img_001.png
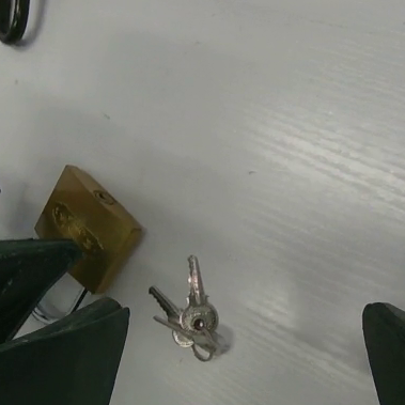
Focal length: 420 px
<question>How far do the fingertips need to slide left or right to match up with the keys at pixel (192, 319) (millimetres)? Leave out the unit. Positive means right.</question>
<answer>-30</answer>
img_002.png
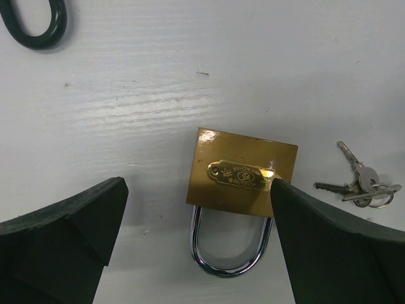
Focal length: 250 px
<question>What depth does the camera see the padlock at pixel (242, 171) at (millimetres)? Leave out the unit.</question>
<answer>157</answer>
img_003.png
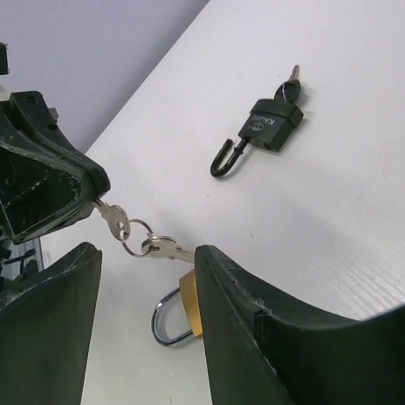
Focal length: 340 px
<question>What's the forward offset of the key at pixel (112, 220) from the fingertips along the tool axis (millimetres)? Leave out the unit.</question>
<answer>26</answer>
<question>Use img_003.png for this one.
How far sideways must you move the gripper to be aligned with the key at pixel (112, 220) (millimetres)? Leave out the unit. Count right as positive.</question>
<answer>-18</answer>
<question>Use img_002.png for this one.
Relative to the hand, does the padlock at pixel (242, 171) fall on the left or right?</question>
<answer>right</answer>
